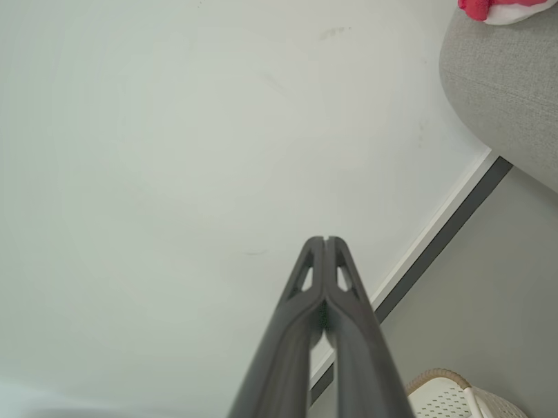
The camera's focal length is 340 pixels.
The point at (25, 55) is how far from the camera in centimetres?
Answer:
53.9cm
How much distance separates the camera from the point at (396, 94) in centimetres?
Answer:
55.9cm
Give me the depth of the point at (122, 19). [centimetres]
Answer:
51.6cm
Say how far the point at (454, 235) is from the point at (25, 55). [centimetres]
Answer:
81.4cm
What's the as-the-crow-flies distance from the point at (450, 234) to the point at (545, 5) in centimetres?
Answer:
55.9cm
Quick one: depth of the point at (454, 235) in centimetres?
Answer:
69.6cm
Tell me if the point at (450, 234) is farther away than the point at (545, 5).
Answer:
yes
